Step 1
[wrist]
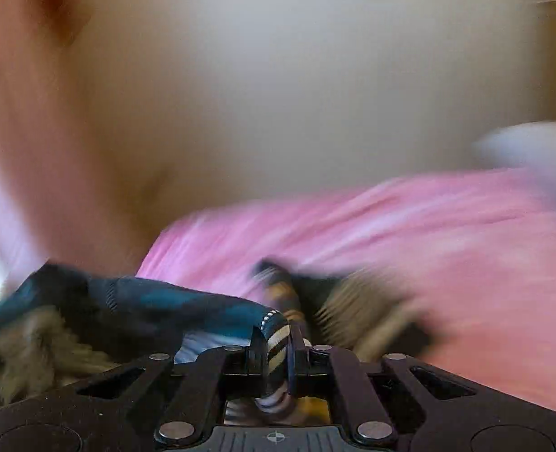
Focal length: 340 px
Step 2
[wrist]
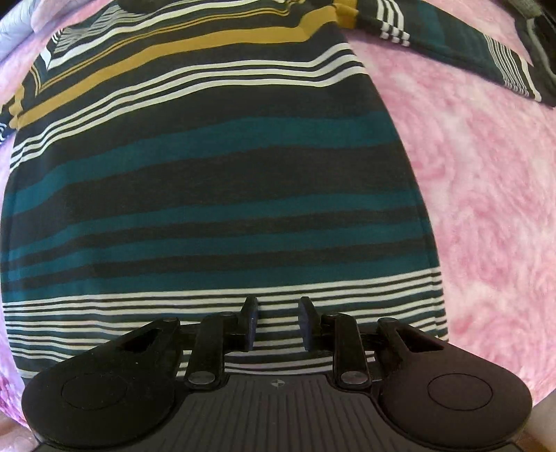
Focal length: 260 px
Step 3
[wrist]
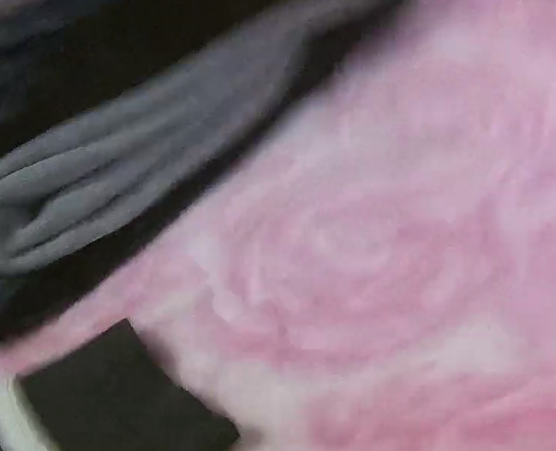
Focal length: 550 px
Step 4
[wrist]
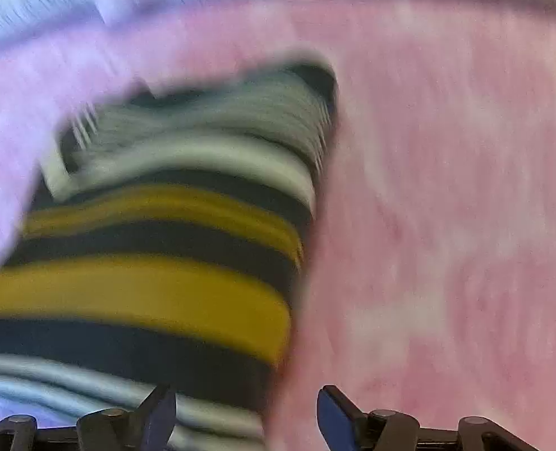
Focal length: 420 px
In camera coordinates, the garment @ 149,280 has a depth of 20.9 cm.
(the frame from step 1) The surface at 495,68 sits 122.3 cm from the camera.
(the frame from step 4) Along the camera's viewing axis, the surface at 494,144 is 31.1 cm out.
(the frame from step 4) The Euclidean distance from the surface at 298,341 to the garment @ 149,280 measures 9.8 cm.
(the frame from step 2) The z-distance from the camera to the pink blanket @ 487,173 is 19.1 cm.
